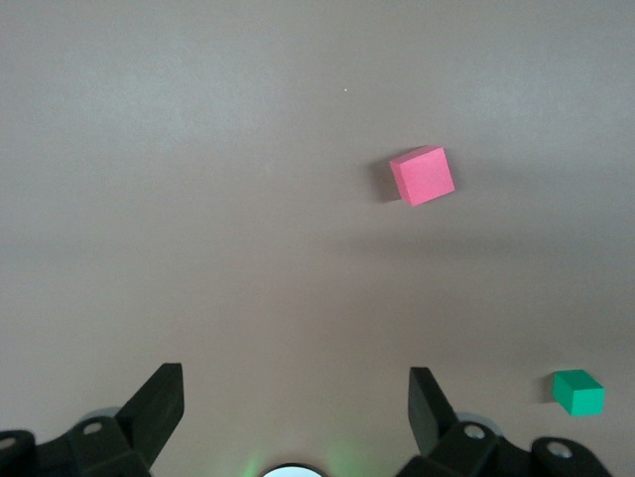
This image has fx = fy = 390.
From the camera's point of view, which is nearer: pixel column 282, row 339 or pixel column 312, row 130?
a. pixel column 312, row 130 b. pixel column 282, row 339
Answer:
a.
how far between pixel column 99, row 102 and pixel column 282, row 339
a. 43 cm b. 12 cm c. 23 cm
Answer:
a.
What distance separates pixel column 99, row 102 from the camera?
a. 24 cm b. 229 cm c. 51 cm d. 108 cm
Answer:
c.
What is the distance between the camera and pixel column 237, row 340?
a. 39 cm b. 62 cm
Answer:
b.
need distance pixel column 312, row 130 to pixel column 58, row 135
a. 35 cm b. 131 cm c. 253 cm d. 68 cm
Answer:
a.
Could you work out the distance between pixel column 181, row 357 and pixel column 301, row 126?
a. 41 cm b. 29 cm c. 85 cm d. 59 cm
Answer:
a.
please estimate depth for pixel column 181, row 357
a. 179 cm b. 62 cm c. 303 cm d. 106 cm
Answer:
b.
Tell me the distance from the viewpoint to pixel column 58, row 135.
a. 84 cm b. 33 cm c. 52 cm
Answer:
c.
